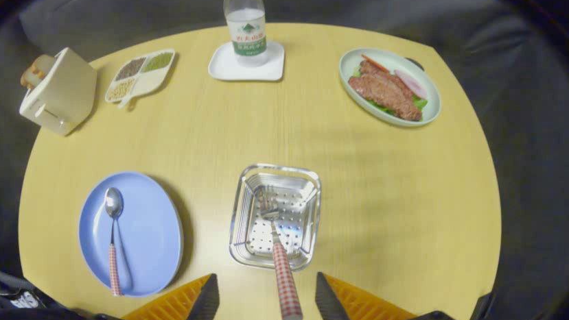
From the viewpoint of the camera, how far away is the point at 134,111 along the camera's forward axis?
1.195 feet

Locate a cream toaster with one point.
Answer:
[57,92]

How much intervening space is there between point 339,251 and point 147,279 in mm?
279

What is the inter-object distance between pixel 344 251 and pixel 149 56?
23.64 inches

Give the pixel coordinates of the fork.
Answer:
(281, 271)

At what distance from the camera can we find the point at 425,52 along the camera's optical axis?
470 millimetres

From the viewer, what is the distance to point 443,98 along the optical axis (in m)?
0.396

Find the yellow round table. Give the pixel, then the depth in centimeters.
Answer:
(391, 210), 29.6 centimeters

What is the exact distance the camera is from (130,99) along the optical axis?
376mm

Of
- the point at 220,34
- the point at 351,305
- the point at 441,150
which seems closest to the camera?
the point at 351,305

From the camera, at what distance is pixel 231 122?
1.152ft

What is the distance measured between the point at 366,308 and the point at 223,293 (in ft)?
0.767

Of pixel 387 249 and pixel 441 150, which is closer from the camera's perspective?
pixel 387 249

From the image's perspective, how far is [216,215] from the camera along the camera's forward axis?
290 mm

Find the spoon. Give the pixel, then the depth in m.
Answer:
[113, 237], 0.257 m

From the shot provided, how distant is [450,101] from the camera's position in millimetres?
395

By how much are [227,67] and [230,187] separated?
0.894 feet

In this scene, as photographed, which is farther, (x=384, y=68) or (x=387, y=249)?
(x=384, y=68)

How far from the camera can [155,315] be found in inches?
2.74

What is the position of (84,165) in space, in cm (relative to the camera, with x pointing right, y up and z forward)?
(-39.7, 0.8, 31.7)

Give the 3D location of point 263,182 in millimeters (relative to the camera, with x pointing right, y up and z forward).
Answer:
(-25, -31, 267)

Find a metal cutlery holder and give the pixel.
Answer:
(309, 182)

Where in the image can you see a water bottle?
[245, 19]
